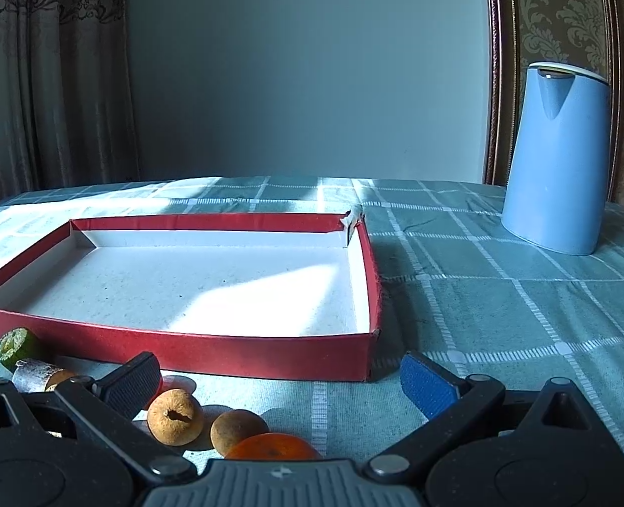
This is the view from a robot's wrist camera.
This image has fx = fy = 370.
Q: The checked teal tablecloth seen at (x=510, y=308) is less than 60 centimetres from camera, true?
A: yes
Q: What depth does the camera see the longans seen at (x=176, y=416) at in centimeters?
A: 15.4
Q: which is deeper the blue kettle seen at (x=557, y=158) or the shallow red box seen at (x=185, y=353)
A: blue kettle
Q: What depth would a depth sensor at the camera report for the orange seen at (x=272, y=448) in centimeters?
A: 13.1
